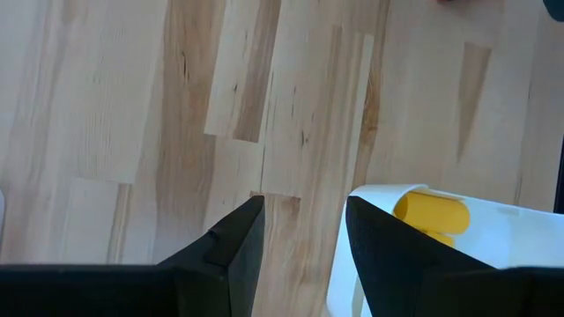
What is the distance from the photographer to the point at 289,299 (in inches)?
9.61

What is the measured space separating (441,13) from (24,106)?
0.359 metres

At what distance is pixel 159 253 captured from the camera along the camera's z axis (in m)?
0.223

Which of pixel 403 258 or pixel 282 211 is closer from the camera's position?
pixel 403 258

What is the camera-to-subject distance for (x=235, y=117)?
0.234 m

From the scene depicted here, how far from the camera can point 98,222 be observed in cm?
21.5

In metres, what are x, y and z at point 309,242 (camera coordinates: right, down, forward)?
(0.022, 0.071, 0.247)

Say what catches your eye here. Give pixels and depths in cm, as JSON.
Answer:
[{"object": "yellow bin", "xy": [388, 195], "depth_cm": 18.7}, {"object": "yellow block", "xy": [432, 212], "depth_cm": 23.3}]

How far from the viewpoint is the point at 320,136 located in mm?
248

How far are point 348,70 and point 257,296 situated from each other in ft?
0.691

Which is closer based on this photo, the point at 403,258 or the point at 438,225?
the point at 403,258

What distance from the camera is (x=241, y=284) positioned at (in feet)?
0.215

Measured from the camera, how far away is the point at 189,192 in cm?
22.8

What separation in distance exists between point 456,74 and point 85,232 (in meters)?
0.350

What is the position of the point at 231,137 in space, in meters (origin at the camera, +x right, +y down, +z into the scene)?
(-0.043, -0.019, 0.234)

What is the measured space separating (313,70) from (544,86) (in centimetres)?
24.9

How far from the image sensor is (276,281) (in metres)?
0.242
